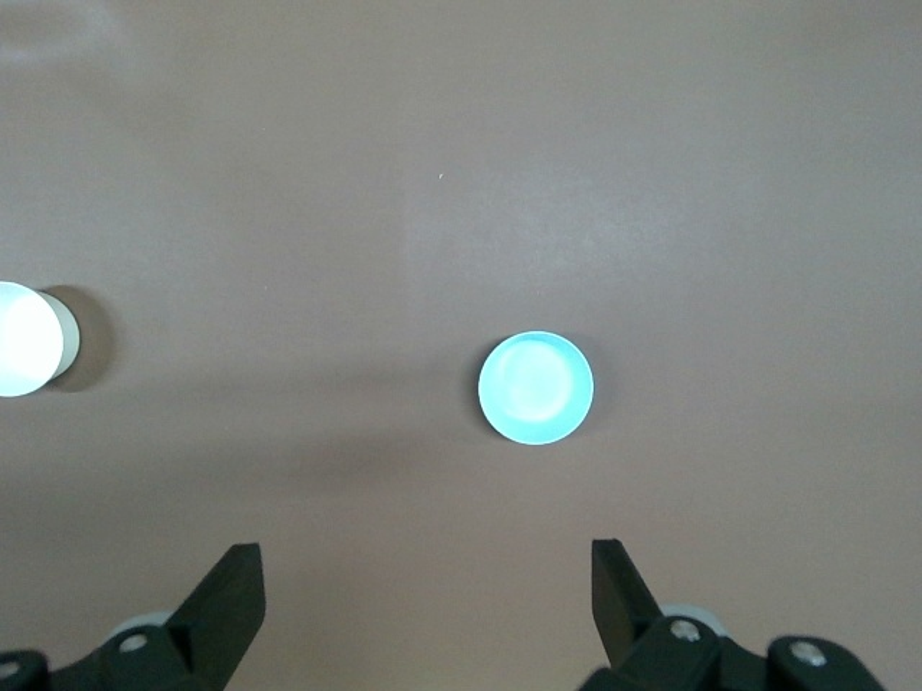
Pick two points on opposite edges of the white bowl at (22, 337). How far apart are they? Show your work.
Actual size: about 10.2 cm
Edges: (40, 291), (40, 389)
Size in the image = 389 - 291 = 98 px
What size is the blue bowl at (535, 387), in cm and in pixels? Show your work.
Actual size: about 12.4 cm
Edges: (477, 387), (594, 387)
Size in the image = 594 - 477 = 117 px
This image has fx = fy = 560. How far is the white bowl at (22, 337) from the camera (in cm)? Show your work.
Depth = focal length * actual size / size in the image = 560 * 10.2 / 98 = 58.3 cm
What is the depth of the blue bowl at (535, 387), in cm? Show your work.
Depth = focal length * actual size / size in the image = 560 * 12.4 / 117 = 59.4 cm
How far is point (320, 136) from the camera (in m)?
0.59
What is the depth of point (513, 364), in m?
0.61
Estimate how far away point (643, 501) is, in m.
0.63
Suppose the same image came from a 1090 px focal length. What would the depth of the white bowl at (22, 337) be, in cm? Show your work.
Depth = focal length * actual size / size in the image = 1090 * 10.2 / 98 = 113.4 cm
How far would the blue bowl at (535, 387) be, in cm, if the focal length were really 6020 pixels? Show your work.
Depth = focal length * actual size / size in the image = 6020 * 12.4 / 117 = 638.0 cm
